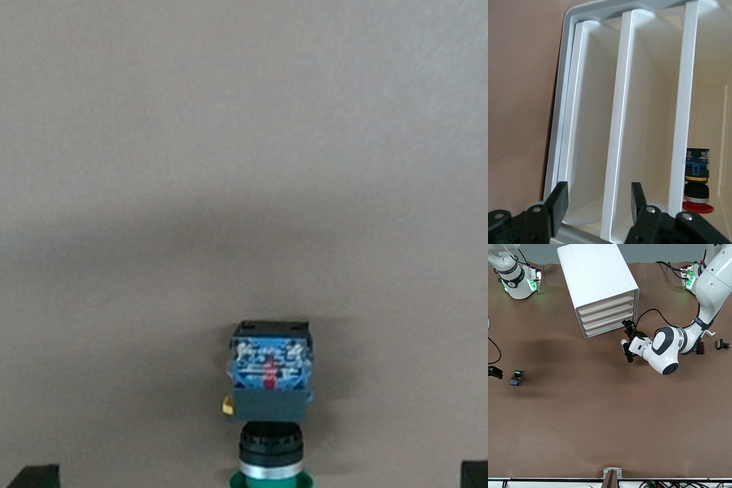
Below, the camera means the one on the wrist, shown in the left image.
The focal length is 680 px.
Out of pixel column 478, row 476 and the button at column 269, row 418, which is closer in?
Pixel column 478, row 476
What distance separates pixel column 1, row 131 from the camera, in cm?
32.4 centimeters
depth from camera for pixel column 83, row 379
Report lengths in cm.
33.7 centimeters
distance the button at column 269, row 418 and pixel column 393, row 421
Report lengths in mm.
63 millimeters
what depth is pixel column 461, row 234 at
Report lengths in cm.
30.0 centimeters
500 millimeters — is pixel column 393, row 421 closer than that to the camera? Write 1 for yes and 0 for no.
1
